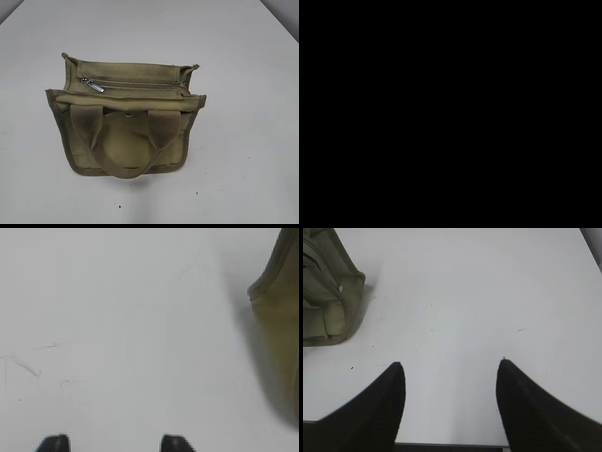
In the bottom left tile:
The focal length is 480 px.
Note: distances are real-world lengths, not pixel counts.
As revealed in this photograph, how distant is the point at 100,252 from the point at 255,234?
7.11 inches

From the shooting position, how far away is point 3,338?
1.489ft

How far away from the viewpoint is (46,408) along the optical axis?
0.404m

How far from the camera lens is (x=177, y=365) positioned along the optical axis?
0.441 metres

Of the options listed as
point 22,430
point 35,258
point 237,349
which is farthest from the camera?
point 35,258

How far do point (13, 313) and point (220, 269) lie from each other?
0.737 feet

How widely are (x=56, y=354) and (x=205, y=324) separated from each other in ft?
0.480

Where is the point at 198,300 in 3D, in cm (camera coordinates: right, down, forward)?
(5.0, -4.0, 49.9)

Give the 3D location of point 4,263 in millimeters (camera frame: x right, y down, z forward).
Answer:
(-161, -85, 526)

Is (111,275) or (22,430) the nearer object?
(22,430)

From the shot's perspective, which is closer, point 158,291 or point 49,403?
point 49,403

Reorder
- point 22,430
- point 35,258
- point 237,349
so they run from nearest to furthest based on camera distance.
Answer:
point 22,430, point 237,349, point 35,258

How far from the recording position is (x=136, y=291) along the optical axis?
50.5 centimetres

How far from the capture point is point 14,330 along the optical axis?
0.461 meters

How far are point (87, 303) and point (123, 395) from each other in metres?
0.120

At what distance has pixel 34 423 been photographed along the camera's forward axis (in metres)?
0.394

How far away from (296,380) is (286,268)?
9.0cm

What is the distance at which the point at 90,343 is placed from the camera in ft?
1.491

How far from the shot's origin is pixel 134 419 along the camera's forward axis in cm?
40.2

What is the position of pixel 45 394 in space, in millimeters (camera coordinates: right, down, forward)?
(-90, 48, 414)

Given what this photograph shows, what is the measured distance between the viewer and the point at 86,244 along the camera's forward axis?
0.554 meters

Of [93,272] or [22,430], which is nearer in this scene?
[22,430]

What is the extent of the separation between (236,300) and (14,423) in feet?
0.824
